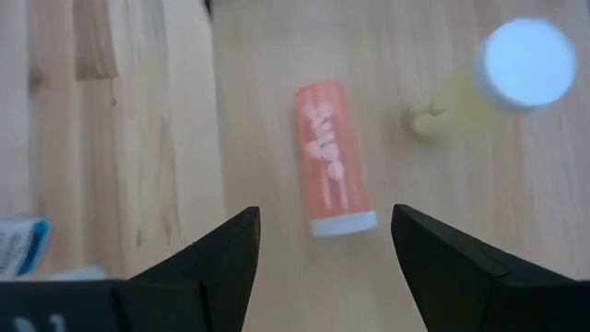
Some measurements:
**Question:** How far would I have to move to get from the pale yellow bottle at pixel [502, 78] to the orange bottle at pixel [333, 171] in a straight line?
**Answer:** 7.5 centimeters

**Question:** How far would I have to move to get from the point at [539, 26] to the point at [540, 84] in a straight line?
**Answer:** 1.8 centimeters

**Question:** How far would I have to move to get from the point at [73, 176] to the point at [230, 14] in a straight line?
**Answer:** 23.4 centimeters

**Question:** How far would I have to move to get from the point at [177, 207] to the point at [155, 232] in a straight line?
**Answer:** 3.0 centimeters

